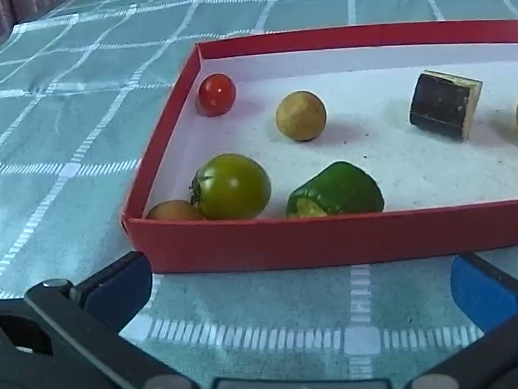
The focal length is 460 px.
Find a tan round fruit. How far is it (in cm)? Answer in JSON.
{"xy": [302, 116], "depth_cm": 25.9}
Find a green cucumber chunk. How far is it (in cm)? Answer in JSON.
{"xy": [335, 189], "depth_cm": 19.0}
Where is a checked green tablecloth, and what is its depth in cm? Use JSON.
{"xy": [10, 150], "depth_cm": 29.9}
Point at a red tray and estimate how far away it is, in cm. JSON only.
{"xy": [413, 241], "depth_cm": 18.2}
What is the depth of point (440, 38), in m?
0.336
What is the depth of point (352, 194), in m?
0.189
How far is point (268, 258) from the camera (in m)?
0.187
